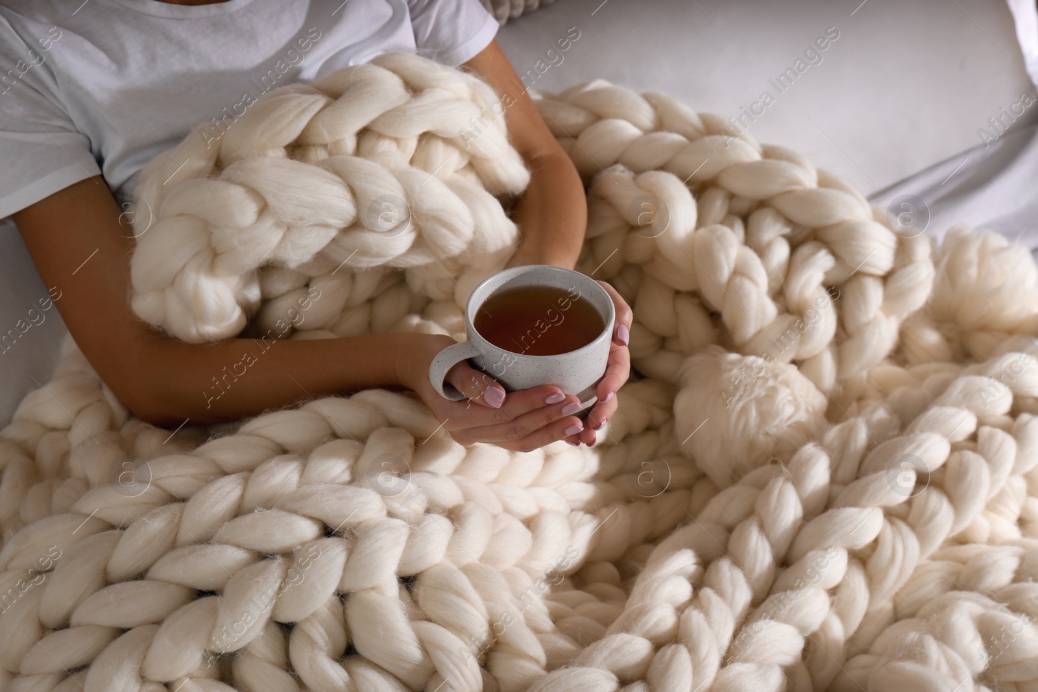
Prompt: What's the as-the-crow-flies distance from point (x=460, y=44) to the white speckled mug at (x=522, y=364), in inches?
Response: Somewhere around 16.0 inches.

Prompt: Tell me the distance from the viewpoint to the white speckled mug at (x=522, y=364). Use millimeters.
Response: Somewhere near 656 millimeters.

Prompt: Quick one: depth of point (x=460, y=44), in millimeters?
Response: That's 945 millimeters.

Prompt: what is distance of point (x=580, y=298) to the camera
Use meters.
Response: The depth is 0.692 meters.

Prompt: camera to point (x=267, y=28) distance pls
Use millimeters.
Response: The camera is 882 millimeters from point (x=267, y=28).

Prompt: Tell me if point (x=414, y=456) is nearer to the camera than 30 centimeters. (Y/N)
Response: N

